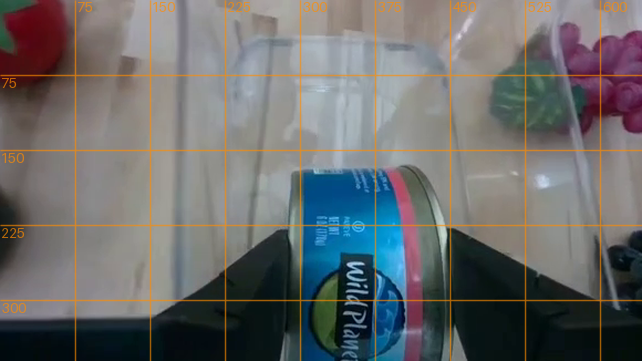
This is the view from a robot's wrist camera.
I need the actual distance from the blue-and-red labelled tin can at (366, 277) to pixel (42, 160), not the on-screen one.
19.6 centimeters
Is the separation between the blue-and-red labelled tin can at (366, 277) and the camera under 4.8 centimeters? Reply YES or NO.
NO
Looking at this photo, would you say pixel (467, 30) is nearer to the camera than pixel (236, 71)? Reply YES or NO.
NO
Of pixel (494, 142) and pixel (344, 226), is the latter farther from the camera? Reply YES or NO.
NO
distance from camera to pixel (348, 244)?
9.4 centimeters
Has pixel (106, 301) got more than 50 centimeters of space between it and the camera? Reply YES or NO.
NO
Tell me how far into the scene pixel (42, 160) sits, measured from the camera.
19.8 centimeters
